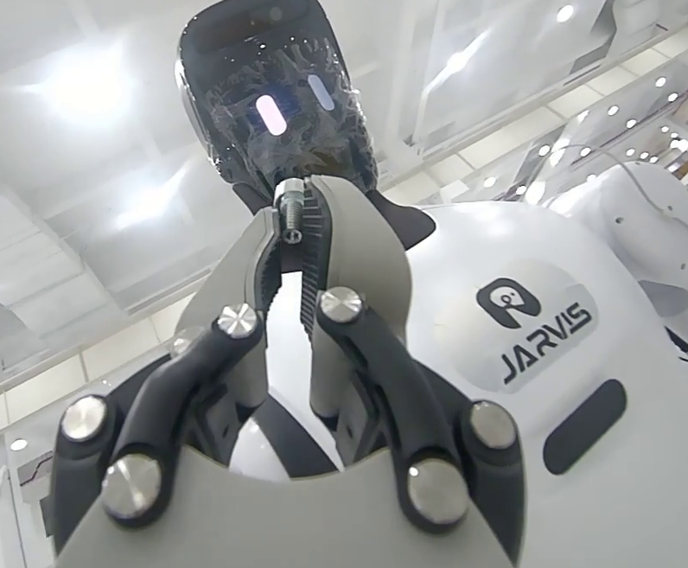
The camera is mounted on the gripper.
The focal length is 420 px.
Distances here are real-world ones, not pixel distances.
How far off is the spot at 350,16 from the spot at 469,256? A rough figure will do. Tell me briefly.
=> Looks like 4.20 m.
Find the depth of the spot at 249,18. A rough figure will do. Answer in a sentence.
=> That's 0.32 m.
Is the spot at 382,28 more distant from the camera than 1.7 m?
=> Yes
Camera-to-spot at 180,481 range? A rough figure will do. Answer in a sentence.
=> It's about 0.06 m away.
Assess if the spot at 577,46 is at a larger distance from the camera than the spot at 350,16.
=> Yes
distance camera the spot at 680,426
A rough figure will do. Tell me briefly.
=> 0.29 m or so.
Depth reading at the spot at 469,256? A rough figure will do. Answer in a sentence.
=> The depth is 0.31 m.
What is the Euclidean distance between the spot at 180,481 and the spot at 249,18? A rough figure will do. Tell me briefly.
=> Estimated: 0.37 m.
